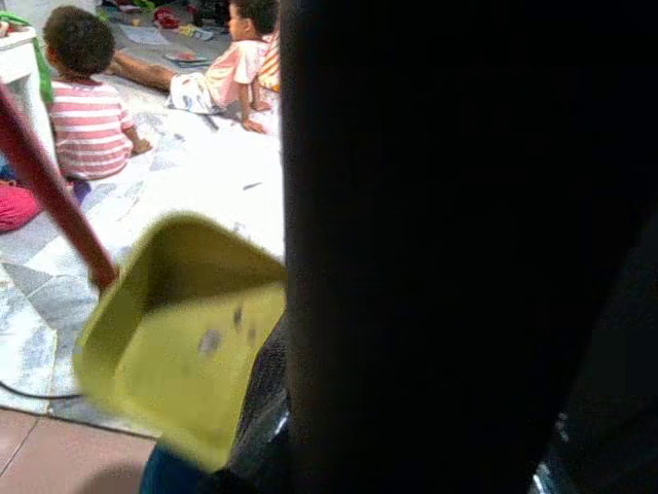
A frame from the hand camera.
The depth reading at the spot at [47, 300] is 94 centimetres.
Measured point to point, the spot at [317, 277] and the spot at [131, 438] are 88 centimetres apart.
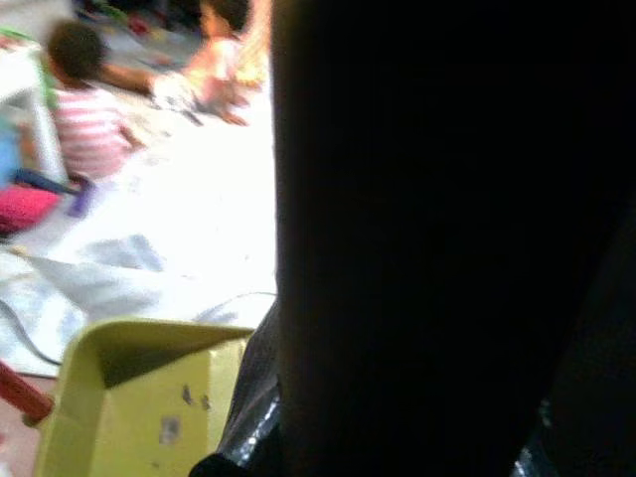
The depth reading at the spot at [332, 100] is 6 centimetres.
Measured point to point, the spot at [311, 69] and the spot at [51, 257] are 119 centimetres apart.
